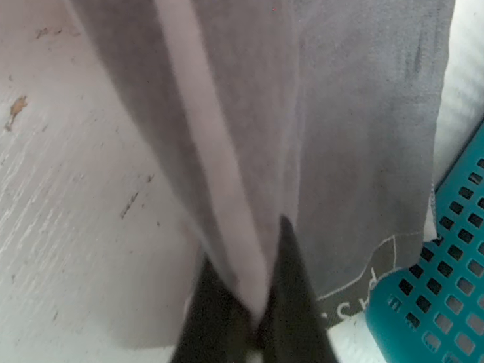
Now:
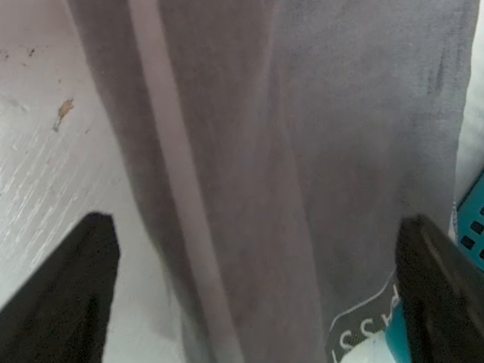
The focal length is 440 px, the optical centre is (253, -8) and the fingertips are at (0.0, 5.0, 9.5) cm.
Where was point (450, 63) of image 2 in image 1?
[428, 45]
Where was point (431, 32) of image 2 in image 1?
[409, 14]
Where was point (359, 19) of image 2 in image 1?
[339, 4]
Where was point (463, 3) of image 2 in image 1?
out of view
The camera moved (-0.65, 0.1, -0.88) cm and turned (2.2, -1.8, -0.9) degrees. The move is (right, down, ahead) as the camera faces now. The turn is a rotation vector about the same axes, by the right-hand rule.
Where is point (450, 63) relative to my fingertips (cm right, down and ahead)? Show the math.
Same point in image 1: (428, 45)
Lens distortion: small
Corrected for the turn = (428, 45) rotated by (-2.2, 1.8, 0.9) degrees = (444, 66)
Shift in x = 444 − 450 = -6 px, too small to triangulate
Depth ≈ 21.9 cm
Right of the camera ≈ 9.8 cm
Down from the camera ≈ 3.3 cm
From the fingertips = (right, down, depth) − fingertips = (9.8, 3.3, 21.9) − (0.0, 5.0, 9.5) = (9.8, -1.7, 12.4) cm
Would closing now pinch that exact spot? no
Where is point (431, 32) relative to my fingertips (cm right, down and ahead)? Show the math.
Same point in image 1: (409, 14)
Lens distortion: small
Corrected for the turn = (409, 14) rotated by (-2.2, 1.8, 0.9) degrees = (425, 34)
Shift in x = 425 − 431 = -6 px, too small to triangulate
Depth ≈ 20.3 cm
Right of the camera = (x − centre x) × depth ÷ focal length = (431 − 253) × 20.3 ÷ 440 = 8.2 cm
Down from the camera = (y − centre y) × depth ÷ focal length = (32 − (-8)) × 20.3 ÷ 440 = 1.8 cm
From the fingertips = (right, down, depth) − fingertips = (8.2, 1.8, 20.3) − (0.0, 5.0, 9.5) = (8.2, -3.2, 10.8) cm
Would closing now pinch that exact spot? no
